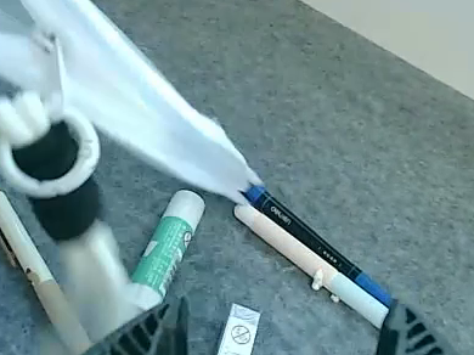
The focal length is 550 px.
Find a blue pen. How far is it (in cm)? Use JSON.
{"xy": [259, 197], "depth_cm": 33.0}
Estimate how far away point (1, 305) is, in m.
0.262
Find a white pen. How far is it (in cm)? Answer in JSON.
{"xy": [325, 276], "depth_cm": 30.8}
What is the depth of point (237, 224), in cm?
32.8
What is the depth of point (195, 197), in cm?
31.4
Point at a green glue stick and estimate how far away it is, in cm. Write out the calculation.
Location: (151, 279)
Endpoints: (149, 241), (182, 257)
Apparent size = sqrt((182 - 149)^2 + (257 - 241)^2) = 37 px
Actual size ≈ 1.9 cm
Distance from the camera = focal length * actual size / apparent size = 550 * 1.9 / 37 = 28.2 cm
